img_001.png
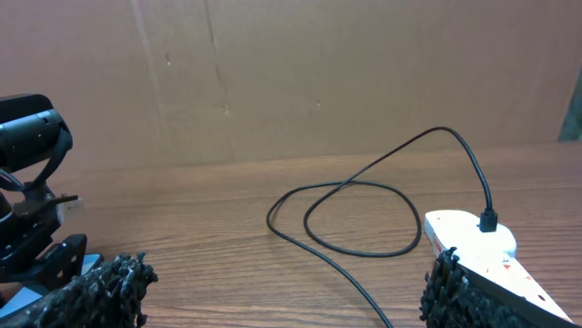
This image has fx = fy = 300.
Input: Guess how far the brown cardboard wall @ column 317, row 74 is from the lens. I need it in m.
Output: 0.555 metres.
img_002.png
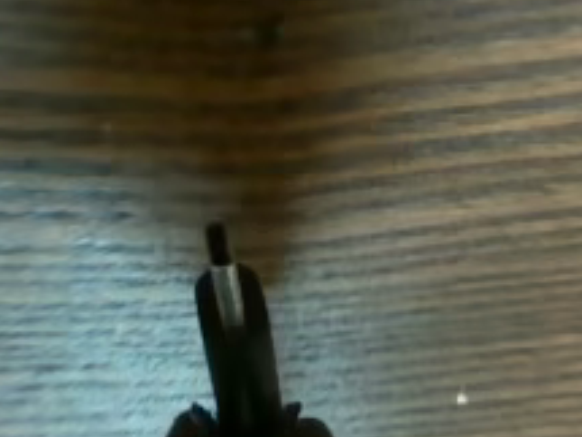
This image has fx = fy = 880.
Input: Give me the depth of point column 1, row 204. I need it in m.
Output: 0.112 metres.
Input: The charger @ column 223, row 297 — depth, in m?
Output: 0.116 metres.
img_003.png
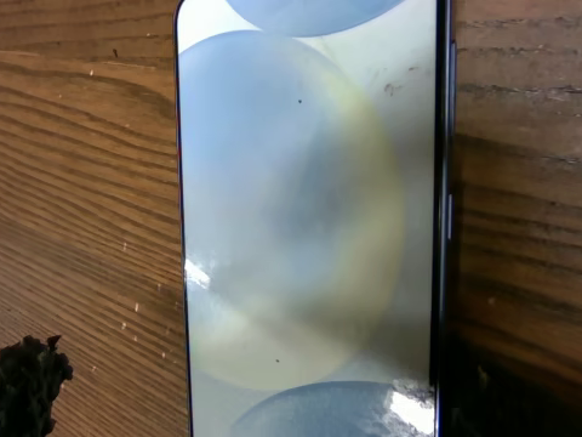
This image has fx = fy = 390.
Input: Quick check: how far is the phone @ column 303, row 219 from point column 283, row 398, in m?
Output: 0.051 metres.
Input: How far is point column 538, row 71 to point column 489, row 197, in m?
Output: 0.029 metres.
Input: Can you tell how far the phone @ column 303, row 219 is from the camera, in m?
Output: 0.103 metres.
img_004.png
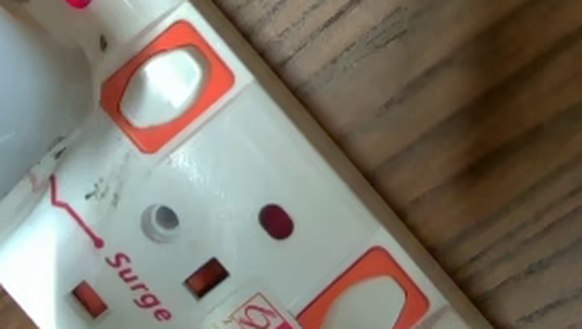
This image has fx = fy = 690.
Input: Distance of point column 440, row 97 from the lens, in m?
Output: 0.139 metres.
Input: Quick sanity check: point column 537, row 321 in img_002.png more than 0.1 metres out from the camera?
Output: Yes.
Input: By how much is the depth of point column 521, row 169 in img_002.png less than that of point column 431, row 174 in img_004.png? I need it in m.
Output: 0.024 metres.
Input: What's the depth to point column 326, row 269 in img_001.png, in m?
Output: 0.338 metres.
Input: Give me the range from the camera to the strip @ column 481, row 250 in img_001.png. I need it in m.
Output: 0.267 metres.
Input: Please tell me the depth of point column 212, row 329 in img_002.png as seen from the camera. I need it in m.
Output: 0.117 metres.
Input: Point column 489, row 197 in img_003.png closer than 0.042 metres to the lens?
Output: No.
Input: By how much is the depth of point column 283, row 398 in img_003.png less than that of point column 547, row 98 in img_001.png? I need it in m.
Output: 0.427 metres.
